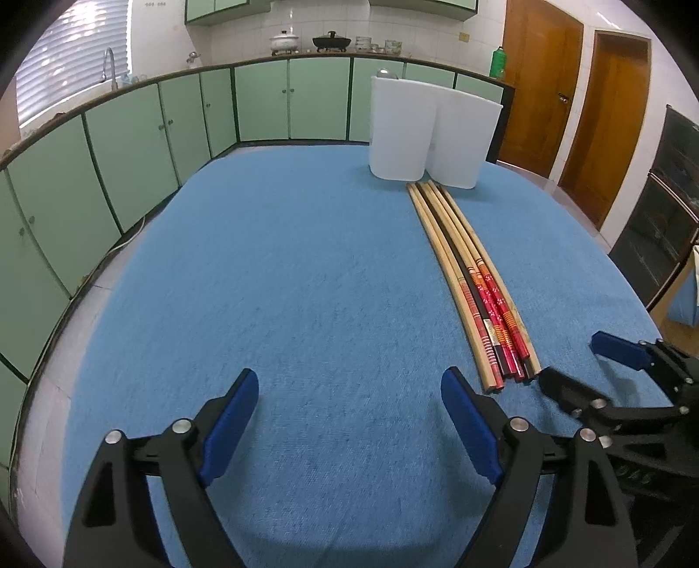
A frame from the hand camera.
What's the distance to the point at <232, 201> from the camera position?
9.6 inches
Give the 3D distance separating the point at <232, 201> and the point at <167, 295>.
5.1 inches
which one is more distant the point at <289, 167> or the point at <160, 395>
the point at <289, 167>
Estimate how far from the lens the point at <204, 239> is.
7.9 inches
